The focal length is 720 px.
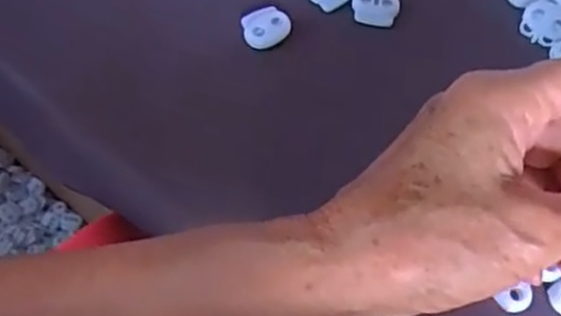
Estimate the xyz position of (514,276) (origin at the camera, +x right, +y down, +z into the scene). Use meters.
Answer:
(0.073, 0.037, 0.224)

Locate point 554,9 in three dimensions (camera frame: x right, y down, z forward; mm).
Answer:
(130, -71, 341)

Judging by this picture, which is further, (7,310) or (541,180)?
(541,180)

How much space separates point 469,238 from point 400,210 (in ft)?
0.073

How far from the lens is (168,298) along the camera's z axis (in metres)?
0.224

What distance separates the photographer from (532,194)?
8.98 inches

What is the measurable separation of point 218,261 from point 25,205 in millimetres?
605

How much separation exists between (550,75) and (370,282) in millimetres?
94

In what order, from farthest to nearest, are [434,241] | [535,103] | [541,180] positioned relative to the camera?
[541,180] → [535,103] → [434,241]

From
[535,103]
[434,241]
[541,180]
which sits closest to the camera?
[434,241]

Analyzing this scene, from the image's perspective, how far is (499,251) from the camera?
22.0 centimetres

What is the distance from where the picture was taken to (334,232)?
0.223 m

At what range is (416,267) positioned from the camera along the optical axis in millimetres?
216

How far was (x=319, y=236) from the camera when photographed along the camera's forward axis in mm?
223

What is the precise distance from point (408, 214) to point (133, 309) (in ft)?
0.298

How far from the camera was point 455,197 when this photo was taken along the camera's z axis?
0.222m

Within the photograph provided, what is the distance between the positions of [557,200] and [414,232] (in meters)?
0.051

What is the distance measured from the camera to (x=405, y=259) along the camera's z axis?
0.216 m

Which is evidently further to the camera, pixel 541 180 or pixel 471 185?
pixel 541 180

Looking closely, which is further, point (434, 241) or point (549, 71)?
point (549, 71)

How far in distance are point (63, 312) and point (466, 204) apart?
5.23 inches

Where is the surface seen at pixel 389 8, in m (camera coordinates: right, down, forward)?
(0.051, -0.071, 0.338)

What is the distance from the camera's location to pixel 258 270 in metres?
0.221
